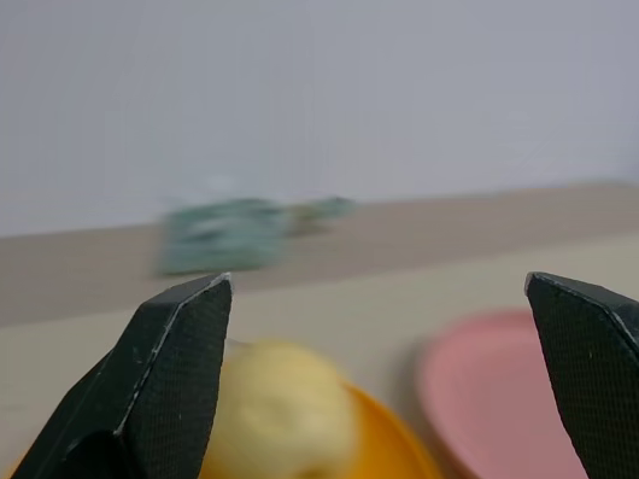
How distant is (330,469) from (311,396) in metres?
0.03

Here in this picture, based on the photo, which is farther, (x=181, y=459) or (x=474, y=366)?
(x=474, y=366)

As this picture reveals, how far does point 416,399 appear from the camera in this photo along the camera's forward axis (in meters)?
0.30

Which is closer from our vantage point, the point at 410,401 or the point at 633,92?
the point at 410,401

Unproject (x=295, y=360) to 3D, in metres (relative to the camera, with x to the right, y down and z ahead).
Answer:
(-0.011, 0.057, 0.225)

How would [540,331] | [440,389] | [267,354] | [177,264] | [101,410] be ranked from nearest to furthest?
[101,410]
[540,331]
[267,354]
[440,389]
[177,264]

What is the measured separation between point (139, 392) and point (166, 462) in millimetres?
13

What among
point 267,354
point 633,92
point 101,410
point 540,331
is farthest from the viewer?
point 633,92

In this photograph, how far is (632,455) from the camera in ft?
0.21

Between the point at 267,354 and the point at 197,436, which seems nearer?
the point at 197,436

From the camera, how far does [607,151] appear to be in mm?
821

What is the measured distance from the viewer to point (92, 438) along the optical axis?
2.23 inches

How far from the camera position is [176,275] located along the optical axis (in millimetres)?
453

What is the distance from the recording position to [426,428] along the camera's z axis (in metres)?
0.27

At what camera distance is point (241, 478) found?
192 millimetres

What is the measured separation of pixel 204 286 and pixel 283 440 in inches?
5.07

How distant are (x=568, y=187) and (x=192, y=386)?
2.800ft

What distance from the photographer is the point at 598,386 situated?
0.07m

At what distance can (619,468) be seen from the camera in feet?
0.22

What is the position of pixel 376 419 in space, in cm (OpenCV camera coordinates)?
(3.2, 10.0, 26.1)

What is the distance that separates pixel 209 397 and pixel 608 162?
933 mm

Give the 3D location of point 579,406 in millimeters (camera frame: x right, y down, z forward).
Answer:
(44, 28, 79)

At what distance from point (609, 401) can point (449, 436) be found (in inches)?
7.91
